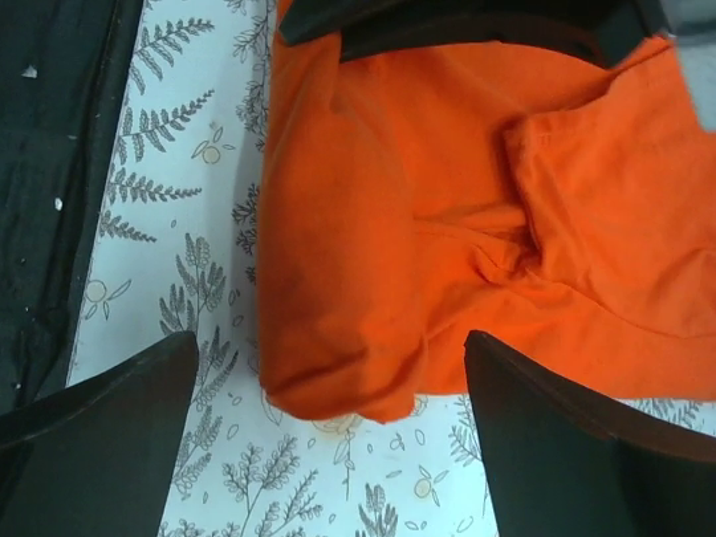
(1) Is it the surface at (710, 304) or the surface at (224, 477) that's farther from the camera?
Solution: the surface at (710, 304)
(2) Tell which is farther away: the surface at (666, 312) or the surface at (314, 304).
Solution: the surface at (666, 312)
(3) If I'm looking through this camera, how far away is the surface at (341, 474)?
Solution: 24.1 cm
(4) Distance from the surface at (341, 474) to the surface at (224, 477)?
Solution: 5.4 cm
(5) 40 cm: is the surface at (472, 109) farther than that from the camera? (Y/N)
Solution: N
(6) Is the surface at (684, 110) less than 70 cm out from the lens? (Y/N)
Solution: Y
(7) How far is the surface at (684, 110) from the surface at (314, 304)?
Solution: 28.1 cm
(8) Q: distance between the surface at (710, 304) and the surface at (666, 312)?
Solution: 4.1 cm
